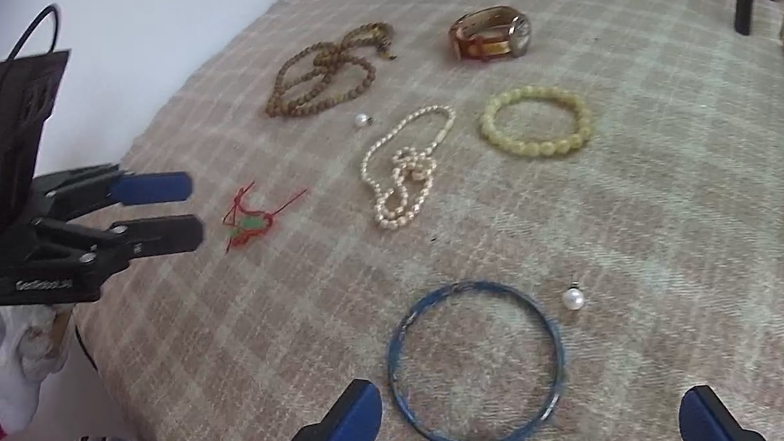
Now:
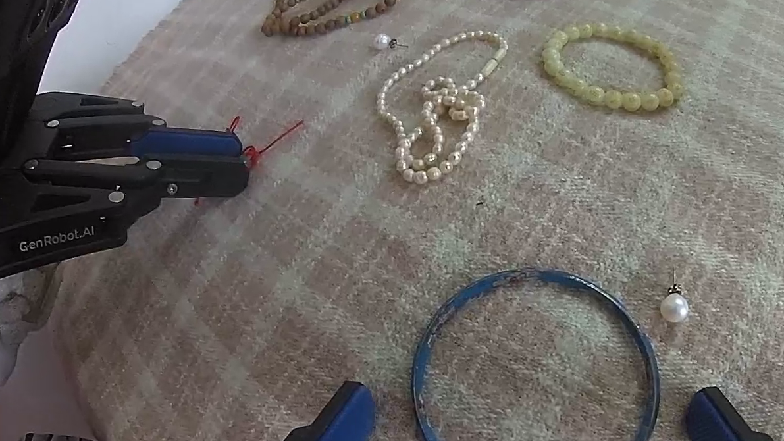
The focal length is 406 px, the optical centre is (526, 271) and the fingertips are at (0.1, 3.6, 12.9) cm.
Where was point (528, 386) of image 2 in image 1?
[467, 362]
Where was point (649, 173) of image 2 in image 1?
[559, 203]
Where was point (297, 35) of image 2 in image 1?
[295, 116]
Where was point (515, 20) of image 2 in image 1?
[463, 91]
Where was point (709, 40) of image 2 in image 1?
[623, 82]
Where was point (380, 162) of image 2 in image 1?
[365, 216]
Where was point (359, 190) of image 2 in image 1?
[351, 237]
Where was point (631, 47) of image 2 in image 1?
[553, 102]
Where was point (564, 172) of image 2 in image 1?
[493, 211]
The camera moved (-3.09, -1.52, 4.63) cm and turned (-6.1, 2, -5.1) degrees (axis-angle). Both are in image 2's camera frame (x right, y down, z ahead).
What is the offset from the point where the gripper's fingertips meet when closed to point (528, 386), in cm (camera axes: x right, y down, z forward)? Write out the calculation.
Match in image 1: (467, 362)
Lens distortion: small
Corrected for the turn = (467, 362) rotated by (6.1, -2, 5.1) degrees = (448, 312)
Disparity in x = 448 - 528 = -80 px
Pixels from centre = 448 - 526 = -78 px
Depth = (focal length * move right - pixels from centre * move ahead) / disparity = (406 * (-3.09) - (-78) * 4.63) / (-80) = (-1254.54 - (-361.14)) / (-80) = -893.4 / (-80) = 11.2 cm
Right of the camera = (x - centre x) * depth / focal length = (528 - 526) * 11.2 / 406 = 0.1 cm
Down from the camera = (y - centre y) * depth / focal length = (386 - 271) * 11.2 / 406 = 3.2 cm
Offset = (right, down, depth) - fingertips = (0.1, 3.2, 11.2) - (0.1, 3.6, 12.9) = (0.0, -0.4, -1.7) cm
Is that point where the fingertips would close? yes
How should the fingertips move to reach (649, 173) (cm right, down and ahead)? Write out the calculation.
Match in image 1: (559, 203)
Lens distortion: small
Corrected for the turn = (559, 203) rotated by (6.1, -2, 5.1) degrees = (553, 161)
Disparity in x = 553 - 649 = -96 px
Pixels from centre = 553 - 526 = 27 px
Depth = (focal length * move right - pixels from centre * move ahead) / disparity = (406 * (-3.09) - 27 * 4.63) / (-96) = (-1254.54 - 125.01) / (-96) = -1379.55 / (-96) = 14.4 cm
Right of the camera ≈ 4.6 cm
Down from the camera ≈ -3.7 cm
Offset = (right, down, depth) - fingertips = (4.6, -3.7, 14.4) - (0.1, 3.6, 12.9) = (4.5, -7.3, 1.5) cm
Is that point where the fingertips would close? no
